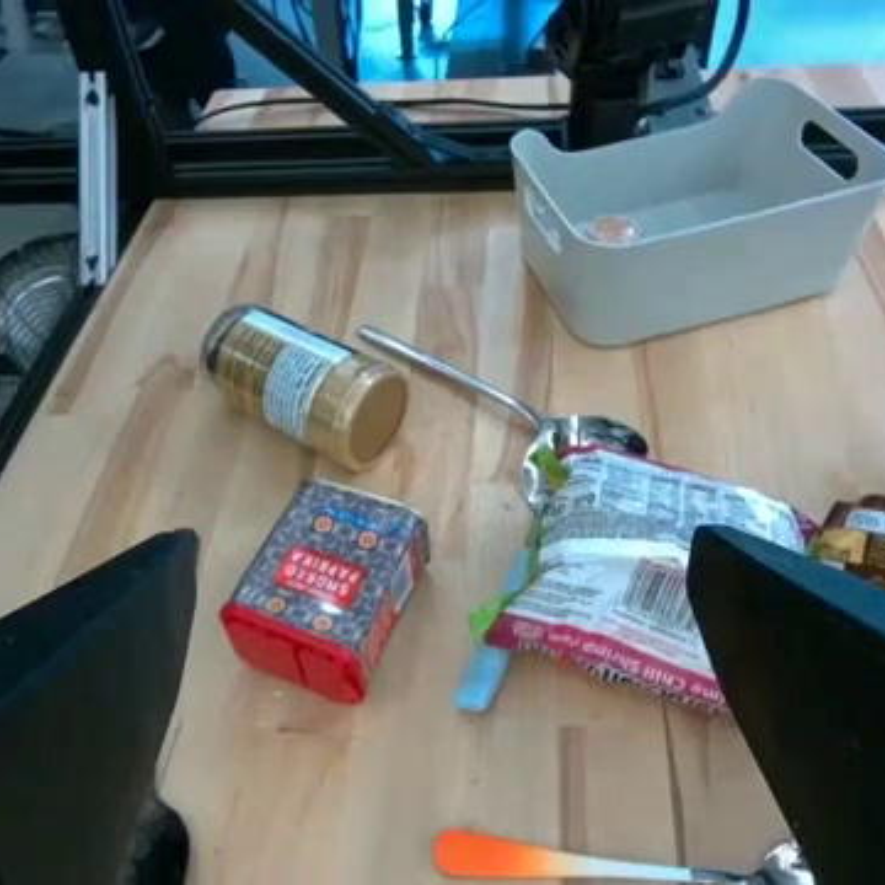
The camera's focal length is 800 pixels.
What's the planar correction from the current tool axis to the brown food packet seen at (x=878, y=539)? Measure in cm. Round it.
20 right, 11 down
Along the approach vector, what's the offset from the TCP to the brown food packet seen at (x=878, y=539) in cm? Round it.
21
